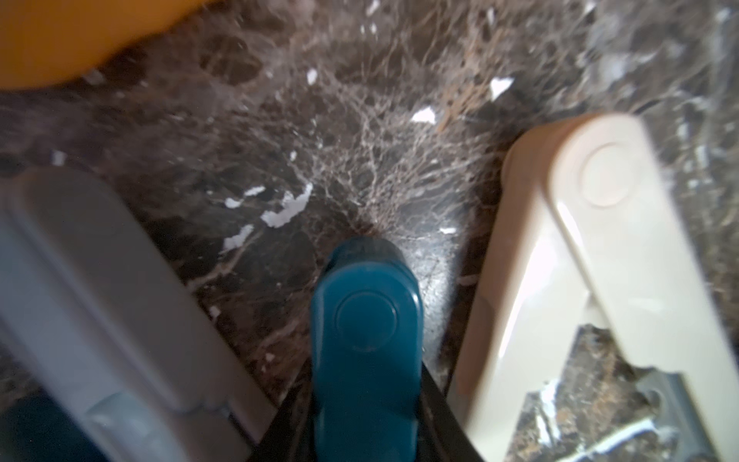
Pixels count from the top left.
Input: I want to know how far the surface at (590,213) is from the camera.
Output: About 73 mm from the camera.
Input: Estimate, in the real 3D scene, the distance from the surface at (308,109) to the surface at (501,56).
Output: They're about 69 mm apart.
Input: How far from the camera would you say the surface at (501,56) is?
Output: That's 90 mm.
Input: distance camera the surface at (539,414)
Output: About 115 mm.
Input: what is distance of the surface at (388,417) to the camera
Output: 71 mm from the camera.
